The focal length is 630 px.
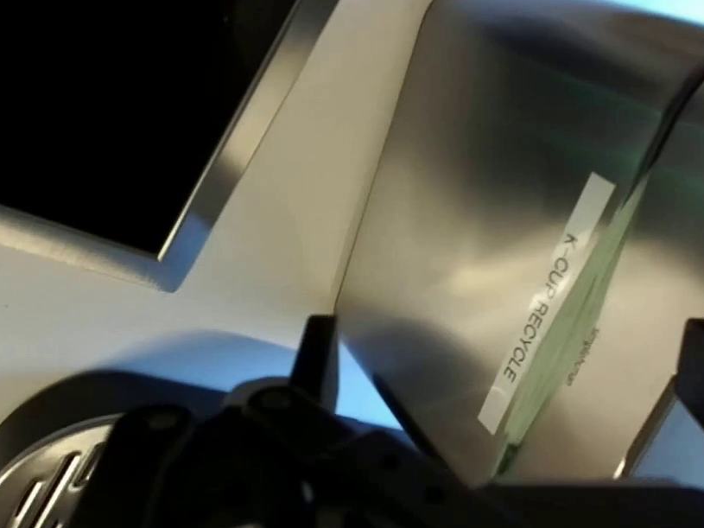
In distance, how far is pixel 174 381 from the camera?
1.245 ft

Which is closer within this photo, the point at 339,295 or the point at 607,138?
the point at 607,138

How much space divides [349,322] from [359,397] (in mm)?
91

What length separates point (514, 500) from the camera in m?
0.090

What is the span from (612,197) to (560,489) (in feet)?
0.516

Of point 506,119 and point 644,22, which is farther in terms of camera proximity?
point 506,119

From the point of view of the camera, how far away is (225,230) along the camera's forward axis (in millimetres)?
348

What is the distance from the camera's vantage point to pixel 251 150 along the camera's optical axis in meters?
0.331

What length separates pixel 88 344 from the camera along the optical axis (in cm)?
34.5

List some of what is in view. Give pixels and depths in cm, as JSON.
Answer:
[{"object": "K-cup recycle bin", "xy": [488, 225], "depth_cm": 28.1}]

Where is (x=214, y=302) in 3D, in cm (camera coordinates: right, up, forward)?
(-7.8, -2.2, 36.7)

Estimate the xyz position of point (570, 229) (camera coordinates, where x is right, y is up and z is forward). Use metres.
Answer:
(0.084, 0.013, 0.240)

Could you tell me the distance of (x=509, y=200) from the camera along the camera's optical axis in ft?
0.890

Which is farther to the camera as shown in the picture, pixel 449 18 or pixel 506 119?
pixel 449 18

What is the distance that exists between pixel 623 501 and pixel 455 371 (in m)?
0.208

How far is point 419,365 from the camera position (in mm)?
323

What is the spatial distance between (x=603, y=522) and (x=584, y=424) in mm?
154

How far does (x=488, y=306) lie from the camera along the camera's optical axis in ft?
0.912
